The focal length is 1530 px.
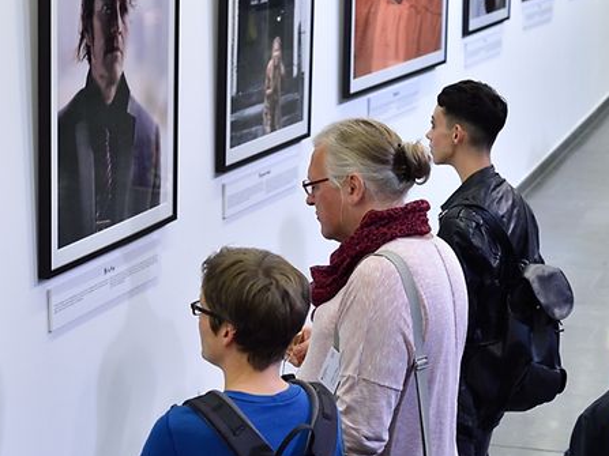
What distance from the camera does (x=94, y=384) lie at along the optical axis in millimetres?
5286

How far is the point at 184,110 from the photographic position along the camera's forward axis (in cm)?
576

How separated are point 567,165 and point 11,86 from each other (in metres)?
9.90

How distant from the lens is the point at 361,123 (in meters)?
4.05

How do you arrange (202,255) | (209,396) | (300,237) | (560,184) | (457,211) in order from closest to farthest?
(209,396) < (457,211) < (202,255) < (300,237) < (560,184)

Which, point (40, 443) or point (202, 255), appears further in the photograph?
point (202, 255)

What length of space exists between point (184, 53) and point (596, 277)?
5.26 meters

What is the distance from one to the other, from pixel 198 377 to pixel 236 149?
0.94m

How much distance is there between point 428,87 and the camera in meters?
9.09

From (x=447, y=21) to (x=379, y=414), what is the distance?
5.98 m

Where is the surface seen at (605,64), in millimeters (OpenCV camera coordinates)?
(3164, -1718, 16002)

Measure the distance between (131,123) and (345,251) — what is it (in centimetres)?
153

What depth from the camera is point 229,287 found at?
3.33m

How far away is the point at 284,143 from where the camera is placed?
21.9 feet

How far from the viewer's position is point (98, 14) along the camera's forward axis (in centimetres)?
493

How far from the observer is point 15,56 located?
4551mm

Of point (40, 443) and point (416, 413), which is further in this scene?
point (40, 443)

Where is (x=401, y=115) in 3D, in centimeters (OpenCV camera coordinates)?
(54, -64, 858)

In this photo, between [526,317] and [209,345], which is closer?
[209,345]

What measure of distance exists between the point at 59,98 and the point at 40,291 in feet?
2.02

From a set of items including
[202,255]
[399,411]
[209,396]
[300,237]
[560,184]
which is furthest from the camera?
[560,184]

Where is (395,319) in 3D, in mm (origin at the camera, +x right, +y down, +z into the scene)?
(227, 227, 3799)

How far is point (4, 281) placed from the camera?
4.61 metres
